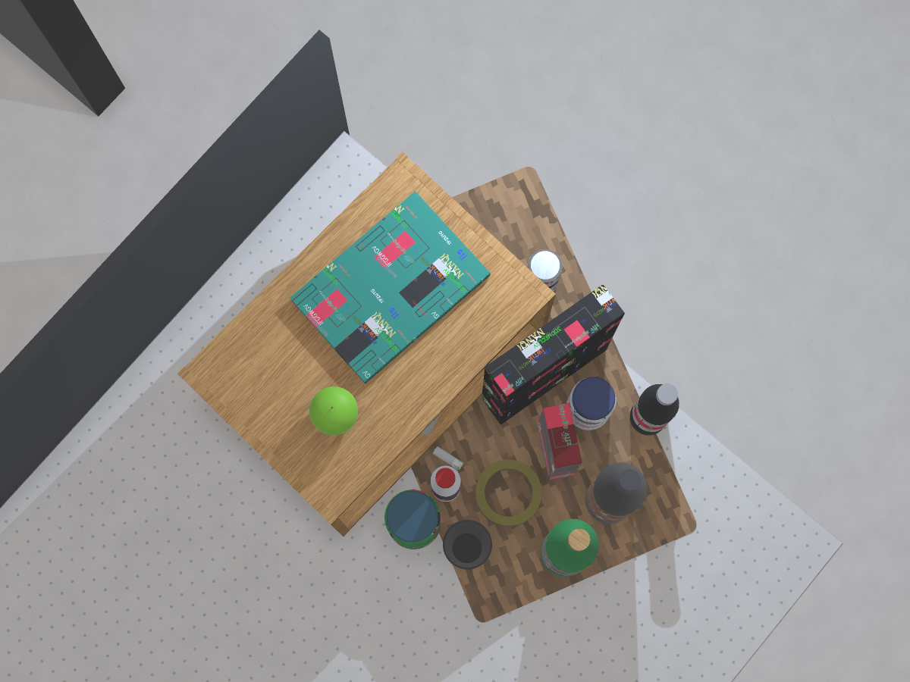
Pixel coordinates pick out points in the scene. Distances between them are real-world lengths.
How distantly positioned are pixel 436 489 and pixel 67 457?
60.3 cm

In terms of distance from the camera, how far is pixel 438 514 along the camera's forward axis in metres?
2.336

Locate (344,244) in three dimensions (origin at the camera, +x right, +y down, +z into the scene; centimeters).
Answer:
(-16.2, -14.2, 226.5)

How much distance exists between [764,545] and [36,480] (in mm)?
1159

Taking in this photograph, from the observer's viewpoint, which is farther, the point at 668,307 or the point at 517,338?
the point at 668,307

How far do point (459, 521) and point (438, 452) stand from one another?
0.143 m

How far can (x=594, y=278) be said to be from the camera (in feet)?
10.590

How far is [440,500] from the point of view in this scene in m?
2.437

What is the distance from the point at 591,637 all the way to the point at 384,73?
4.694ft

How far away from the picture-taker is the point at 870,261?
323.5cm

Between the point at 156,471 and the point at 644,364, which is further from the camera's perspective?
the point at 644,364

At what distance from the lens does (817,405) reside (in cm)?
317.5

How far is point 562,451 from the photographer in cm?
228.2

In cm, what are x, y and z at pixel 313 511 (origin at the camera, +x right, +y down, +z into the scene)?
(-22.4, 27.1, 244.2)

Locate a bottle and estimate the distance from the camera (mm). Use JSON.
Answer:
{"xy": [616, 493], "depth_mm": 2213}

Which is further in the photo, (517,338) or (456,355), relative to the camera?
(517,338)

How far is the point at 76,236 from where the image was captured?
324.6cm

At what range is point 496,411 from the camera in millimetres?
2403
